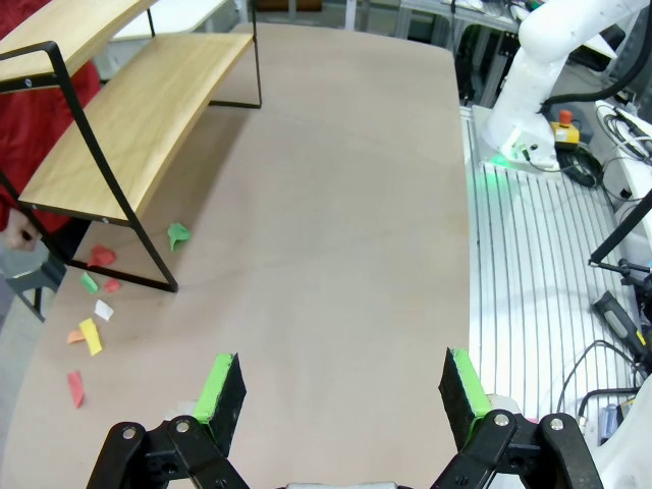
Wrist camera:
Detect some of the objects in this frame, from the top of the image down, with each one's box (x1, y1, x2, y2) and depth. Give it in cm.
- wooden shelf: [20, 34, 253, 220]; 41.5 cm
- green paper piece: [167, 222, 192, 252]; 51.3 cm
- red paper piece: [89, 244, 116, 267]; 49.0 cm
- green paper piece: [80, 272, 99, 294]; 46.7 cm
- red paper piece: [104, 279, 121, 292]; 46.8 cm
- black handheld tool: [594, 291, 652, 374]; 60.6 cm
- white paper piece: [95, 300, 114, 321]; 44.7 cm
- yellow paper piece: [79, 319, 103, 356]; 42.7 cm
- orange paper piece: [67, 329, 86, 344]; 42.0 cm
- red paper piece: [67, 371, 85, 409]; 38.9 cm

